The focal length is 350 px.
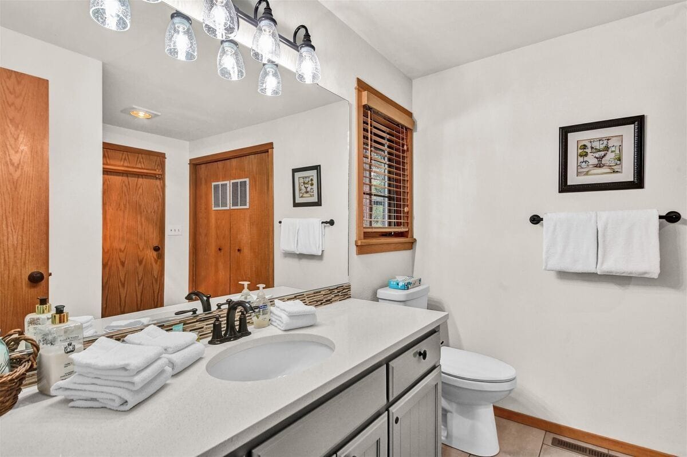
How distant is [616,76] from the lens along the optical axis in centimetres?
194

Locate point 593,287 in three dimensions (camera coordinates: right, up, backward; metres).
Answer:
(1.44, -0.34, -1.99)

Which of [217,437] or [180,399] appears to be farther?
[180,399]

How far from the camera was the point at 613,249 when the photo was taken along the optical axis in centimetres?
185

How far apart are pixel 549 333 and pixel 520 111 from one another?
1.40m

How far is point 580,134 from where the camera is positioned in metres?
2.03

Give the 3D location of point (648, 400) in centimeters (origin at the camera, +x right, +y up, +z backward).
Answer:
(163, -92, -186)

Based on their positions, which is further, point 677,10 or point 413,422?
point 677,10

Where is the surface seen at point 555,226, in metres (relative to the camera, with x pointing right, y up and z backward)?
(1.23, 0.01, -2.02)

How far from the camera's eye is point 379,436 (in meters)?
1.12

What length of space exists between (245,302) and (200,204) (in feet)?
1.34

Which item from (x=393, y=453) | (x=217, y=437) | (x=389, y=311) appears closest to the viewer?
(x=217, y=437)

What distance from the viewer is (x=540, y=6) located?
5.93 feet

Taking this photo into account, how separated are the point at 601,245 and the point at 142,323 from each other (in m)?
2.19

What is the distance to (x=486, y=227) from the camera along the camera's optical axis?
2336mm

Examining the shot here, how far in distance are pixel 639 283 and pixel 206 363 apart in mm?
2173

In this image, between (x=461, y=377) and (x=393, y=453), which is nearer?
(x=393, y=453)

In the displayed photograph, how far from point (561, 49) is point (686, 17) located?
0.54 m

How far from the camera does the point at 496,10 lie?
1.84 metres

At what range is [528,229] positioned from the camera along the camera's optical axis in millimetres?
2191

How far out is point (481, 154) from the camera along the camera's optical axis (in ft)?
7.73

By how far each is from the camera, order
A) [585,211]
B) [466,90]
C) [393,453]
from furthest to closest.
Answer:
[466,90] → [585,211] → [393,453]

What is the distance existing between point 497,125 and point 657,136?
812 millimetres
